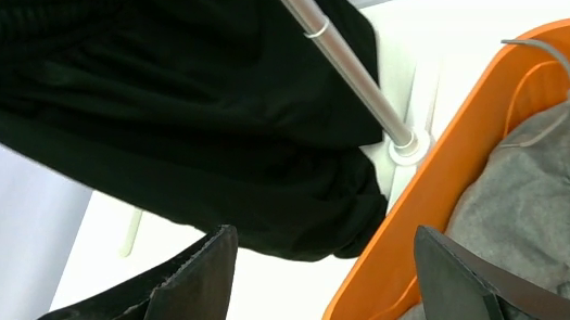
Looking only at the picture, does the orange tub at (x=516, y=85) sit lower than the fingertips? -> no
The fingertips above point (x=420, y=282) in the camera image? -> yes
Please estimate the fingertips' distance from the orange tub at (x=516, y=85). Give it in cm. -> 33.2
